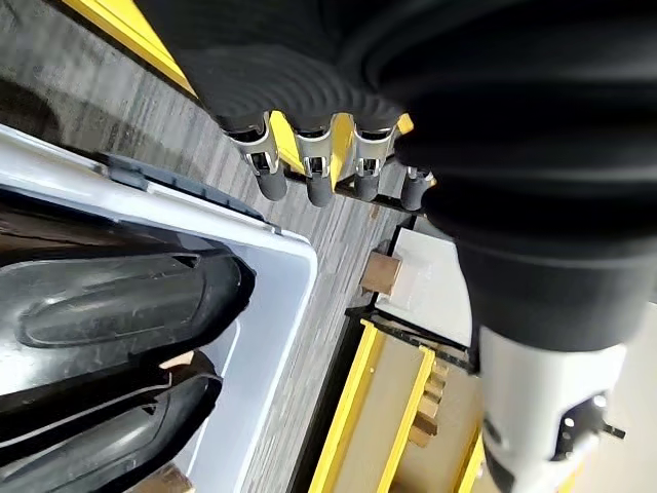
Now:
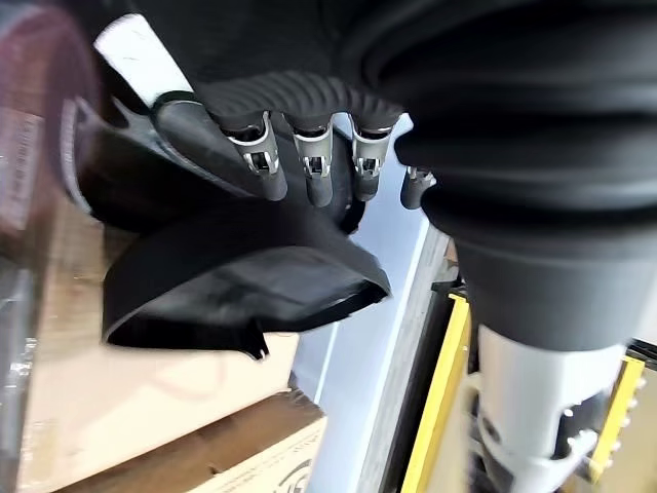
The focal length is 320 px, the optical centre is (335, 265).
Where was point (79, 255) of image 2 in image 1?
out of view
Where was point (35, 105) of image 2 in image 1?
out of view
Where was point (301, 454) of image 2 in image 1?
out of view
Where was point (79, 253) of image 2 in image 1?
out of view
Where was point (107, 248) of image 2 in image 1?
out of view
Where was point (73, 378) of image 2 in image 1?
out of view
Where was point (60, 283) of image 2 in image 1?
out of view
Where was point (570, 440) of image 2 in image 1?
on the gripper
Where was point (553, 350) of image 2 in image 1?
on the gripper
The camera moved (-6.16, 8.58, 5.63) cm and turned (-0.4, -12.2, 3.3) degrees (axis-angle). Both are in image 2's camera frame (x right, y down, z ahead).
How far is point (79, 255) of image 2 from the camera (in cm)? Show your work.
Match in image 1: out of view, so can't triangulate
Depth: about 20.0 cm
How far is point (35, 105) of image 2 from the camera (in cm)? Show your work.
Match in image 1: out of view, so can't triangulate
Depth: about 20.9 cm
